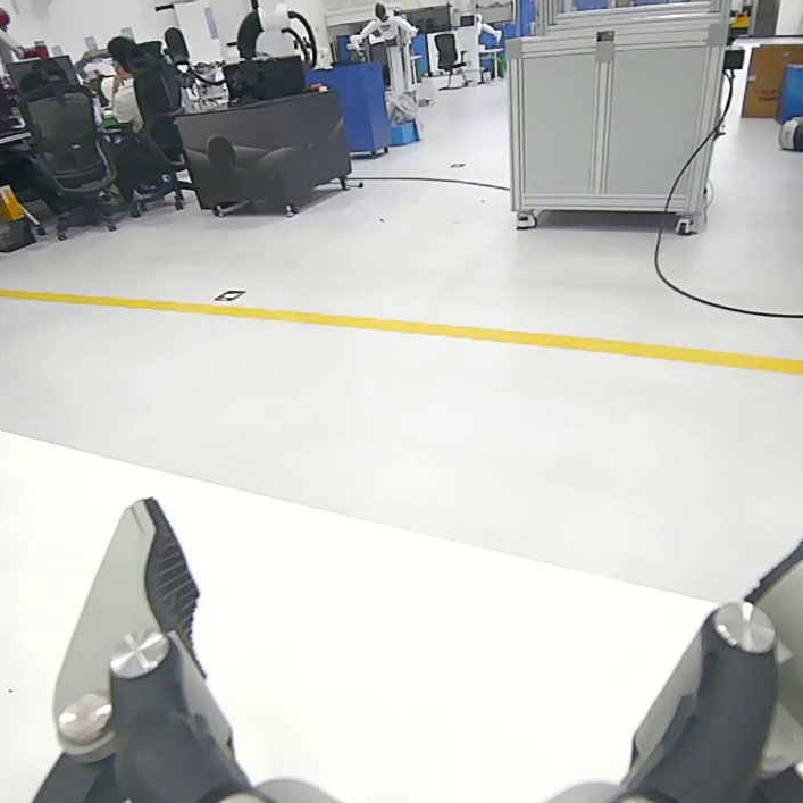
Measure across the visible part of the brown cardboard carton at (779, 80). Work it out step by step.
Physical size ≈ 57.9 cm
Edges: (774, 117), (784, 44)
Apparent size = √((784 - 774)² + (117 - 44)²) = 74 px
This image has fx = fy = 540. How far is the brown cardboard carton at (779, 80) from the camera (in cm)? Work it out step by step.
Depth = focal length · physical size / apparent size = 540 · 57.9 / 74 = 422.5 cm
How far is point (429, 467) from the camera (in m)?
1.427
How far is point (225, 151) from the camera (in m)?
2.459
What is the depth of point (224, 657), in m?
0.369
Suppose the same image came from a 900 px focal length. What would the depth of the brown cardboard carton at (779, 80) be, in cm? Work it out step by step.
Depth = focal length · physical size / apparent size = 900 · 57.9 / 74 = 704.2 cm
